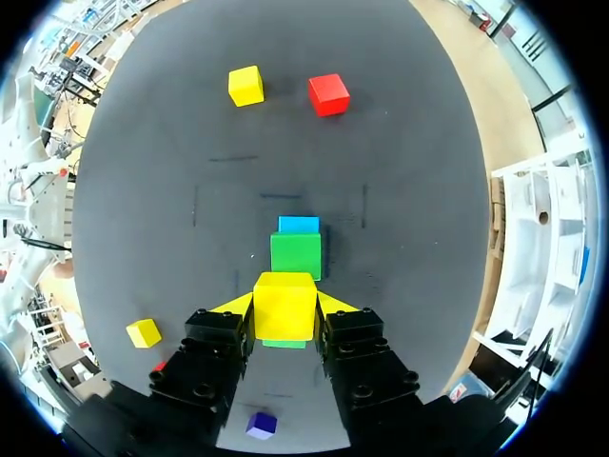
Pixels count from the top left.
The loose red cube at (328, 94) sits 6.0 in from the camera.
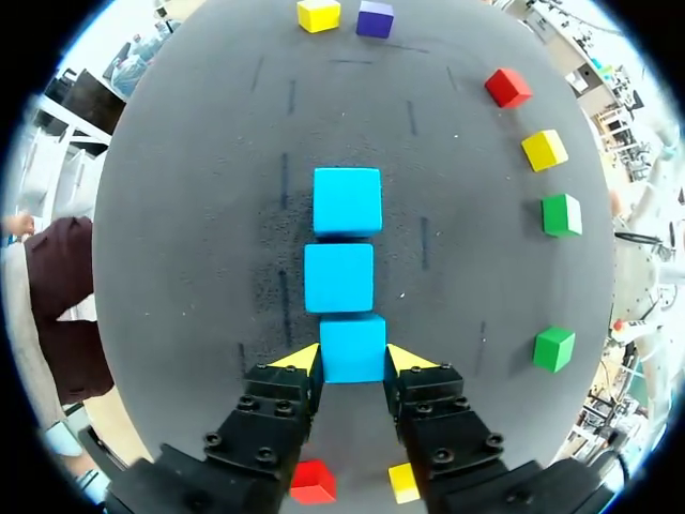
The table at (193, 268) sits 4.7 in from the camera.
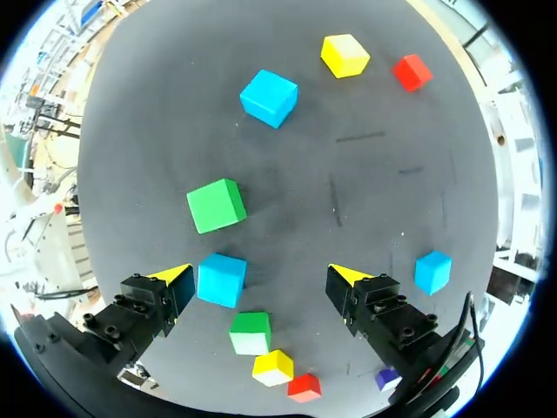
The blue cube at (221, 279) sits 4.5 in from the camera.
